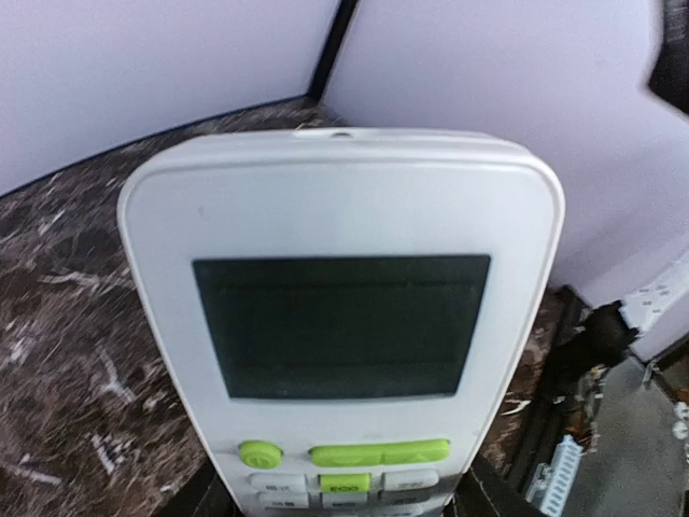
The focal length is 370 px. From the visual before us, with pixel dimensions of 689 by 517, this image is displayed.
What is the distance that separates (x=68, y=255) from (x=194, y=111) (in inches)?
14.62

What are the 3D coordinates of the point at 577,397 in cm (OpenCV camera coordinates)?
(37.4, 21.3, 45.9)

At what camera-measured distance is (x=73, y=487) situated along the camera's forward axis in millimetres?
226

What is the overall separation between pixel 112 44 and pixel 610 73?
790 mm

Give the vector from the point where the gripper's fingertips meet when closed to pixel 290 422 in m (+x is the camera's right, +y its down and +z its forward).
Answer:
(-0.010, -0.026, -0.032)

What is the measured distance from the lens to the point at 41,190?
40.4 cm

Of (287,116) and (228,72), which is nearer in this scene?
(228,72)

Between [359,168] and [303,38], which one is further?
[303,38]

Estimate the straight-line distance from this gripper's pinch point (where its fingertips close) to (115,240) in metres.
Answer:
0.42

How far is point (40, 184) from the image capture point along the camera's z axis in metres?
0.41

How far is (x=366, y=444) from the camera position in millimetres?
62

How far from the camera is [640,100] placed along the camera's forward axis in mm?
439

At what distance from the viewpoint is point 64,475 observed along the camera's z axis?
22.9cm

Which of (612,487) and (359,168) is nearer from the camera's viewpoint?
(359,168)

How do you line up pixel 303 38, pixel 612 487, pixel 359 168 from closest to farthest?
pixel 359 168, pixel 612 487, pixel 303 38

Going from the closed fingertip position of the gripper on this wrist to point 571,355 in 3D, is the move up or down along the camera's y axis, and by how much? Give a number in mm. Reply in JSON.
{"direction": "down", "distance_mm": 95}

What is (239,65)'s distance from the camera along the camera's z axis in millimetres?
618

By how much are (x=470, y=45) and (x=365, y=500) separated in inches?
29.27

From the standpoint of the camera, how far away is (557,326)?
1.869 ft

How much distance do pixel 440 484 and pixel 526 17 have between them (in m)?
0.72

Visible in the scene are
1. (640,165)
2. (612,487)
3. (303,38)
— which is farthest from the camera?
(303,38)

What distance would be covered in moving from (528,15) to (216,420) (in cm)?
73.4

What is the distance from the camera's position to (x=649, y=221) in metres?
0.51

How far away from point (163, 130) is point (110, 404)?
47.2 centimetres

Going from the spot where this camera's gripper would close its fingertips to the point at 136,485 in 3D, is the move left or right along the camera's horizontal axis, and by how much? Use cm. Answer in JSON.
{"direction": "left", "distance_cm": 17.8}

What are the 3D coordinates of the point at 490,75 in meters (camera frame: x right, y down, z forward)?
(0.295, -0.350, 0.601)

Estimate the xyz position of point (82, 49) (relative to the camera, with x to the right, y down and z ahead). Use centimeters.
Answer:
(-34.6, -28.8, 36.4)
